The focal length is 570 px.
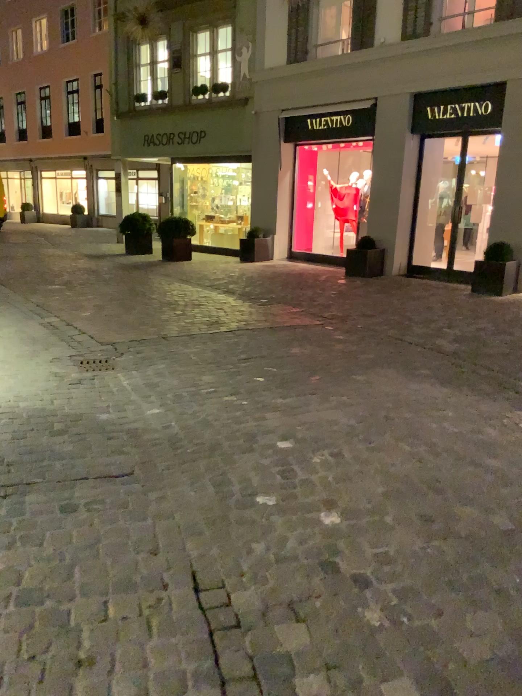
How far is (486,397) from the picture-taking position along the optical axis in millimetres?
4004

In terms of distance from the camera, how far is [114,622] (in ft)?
5.86

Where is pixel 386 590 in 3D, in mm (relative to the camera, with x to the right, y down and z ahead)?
(433, 856, 1969)

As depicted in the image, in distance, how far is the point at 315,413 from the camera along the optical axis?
3.57 meters

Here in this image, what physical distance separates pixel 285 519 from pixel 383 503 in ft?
1.49

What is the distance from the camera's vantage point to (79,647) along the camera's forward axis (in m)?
1.68

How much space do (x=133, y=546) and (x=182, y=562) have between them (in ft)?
0.70

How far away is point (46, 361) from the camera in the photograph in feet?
14.6

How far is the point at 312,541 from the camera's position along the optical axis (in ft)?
7.36

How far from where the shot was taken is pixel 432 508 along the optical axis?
249 centimetres

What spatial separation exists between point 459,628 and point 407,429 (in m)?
1.62

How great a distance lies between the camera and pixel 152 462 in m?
2.87

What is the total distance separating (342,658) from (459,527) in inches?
35.6

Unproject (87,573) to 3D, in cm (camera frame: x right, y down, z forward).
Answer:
(-60, 81, 200)

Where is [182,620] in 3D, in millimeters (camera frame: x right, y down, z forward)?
(-246, 885, 1817)

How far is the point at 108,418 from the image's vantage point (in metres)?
3.39

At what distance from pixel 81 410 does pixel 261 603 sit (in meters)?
1.98

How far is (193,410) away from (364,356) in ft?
6.23
